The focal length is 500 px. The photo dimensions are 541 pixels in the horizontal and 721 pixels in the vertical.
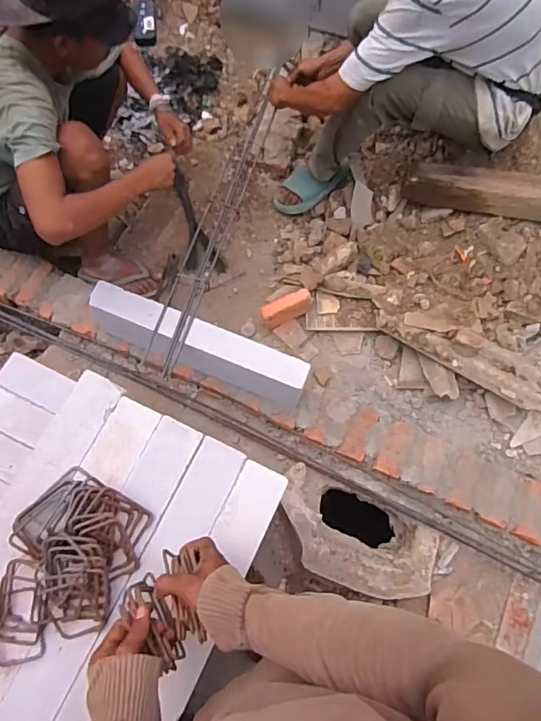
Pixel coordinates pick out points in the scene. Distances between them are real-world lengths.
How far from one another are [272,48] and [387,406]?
4.445 ft

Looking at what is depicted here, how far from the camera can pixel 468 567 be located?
4.427 ft

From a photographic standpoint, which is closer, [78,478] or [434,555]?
[78,478]

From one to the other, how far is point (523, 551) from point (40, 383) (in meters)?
1.280

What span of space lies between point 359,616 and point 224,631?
16.6cm

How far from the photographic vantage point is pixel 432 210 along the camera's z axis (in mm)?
1521

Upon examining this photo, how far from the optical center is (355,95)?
1226mm

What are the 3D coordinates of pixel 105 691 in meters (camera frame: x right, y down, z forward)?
(-0.167, 0.337, 0.510)

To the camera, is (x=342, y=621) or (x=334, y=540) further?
(x=334, y=540)

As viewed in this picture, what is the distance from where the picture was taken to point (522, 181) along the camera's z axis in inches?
55.06

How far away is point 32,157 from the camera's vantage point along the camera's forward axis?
105.4 centimetres

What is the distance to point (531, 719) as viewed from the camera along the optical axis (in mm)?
291

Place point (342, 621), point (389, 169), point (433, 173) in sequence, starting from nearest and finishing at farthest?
point (342, 621), point (433, 173), point (389, 169)

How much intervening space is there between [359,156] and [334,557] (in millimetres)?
1244

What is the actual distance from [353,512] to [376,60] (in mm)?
1196

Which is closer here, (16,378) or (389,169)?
(16,378)

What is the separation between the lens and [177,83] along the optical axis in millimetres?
1743

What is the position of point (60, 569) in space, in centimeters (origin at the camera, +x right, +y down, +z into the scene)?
(-28.4, 28.3, 67.8)

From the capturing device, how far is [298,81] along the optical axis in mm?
1467

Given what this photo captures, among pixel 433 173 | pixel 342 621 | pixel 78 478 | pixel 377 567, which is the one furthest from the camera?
pixel 433 173

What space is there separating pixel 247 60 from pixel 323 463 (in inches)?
58.65

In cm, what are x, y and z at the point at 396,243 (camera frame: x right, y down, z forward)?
(38.7, -36.0, 154.2)

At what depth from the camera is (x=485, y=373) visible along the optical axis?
1419mm
